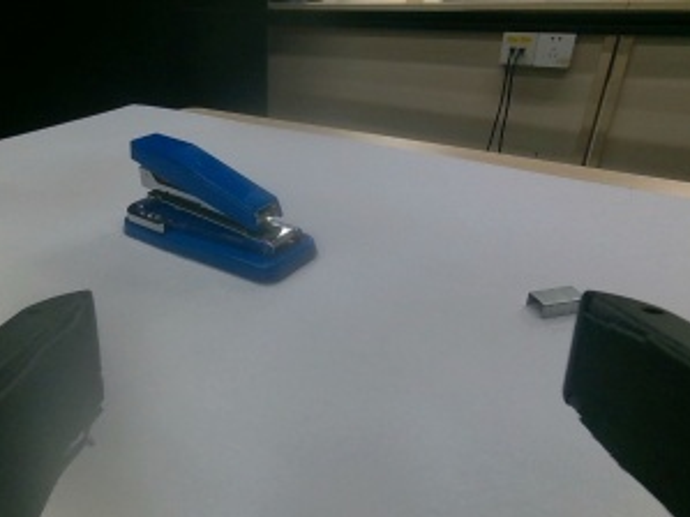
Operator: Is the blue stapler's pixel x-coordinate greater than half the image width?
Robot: No
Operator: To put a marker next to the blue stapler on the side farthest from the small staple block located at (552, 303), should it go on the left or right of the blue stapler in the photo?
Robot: Left
